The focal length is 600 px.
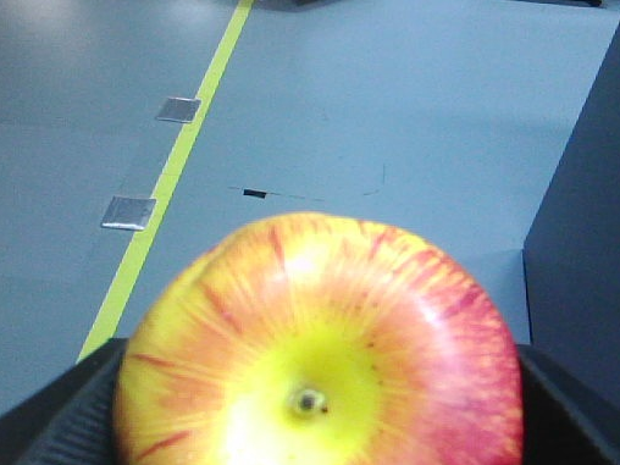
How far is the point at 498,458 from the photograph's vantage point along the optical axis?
0.101 metres

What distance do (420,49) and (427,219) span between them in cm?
81.7

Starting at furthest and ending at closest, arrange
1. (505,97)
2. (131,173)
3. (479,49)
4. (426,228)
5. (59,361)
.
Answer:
(479,49), (505,97), (131,173), (426,228), (59,361)

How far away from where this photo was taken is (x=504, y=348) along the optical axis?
0.109m

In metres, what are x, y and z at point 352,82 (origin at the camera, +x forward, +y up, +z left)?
(2.035, 0.508, -0.142)

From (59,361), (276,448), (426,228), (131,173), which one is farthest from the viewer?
(131,173)

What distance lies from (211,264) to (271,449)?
3.6 centimetres

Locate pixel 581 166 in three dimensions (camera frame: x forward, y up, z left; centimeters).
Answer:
(117.5, 12.9, -53.2)

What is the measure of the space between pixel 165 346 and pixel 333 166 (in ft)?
5.515

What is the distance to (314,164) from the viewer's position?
1779mm

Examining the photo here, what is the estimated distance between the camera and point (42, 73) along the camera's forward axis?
2081 mm

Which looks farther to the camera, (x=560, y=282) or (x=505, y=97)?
(x=505, y=97)

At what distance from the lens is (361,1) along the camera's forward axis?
7.768ft

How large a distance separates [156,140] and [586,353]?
1.337 meters

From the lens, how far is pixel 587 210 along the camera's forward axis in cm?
111.9

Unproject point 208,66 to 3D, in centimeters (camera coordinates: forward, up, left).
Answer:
(209.9, 57.5, 35.3)

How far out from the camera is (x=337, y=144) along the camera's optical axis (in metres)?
1.834

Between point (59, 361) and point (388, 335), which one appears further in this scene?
point (59, 361)

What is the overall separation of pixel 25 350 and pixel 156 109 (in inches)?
34.77

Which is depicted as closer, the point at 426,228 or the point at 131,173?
the point at 426,228

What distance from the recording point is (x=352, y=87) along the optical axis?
202.0 cm

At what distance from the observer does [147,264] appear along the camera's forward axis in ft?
5.058

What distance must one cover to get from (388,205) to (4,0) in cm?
178.9
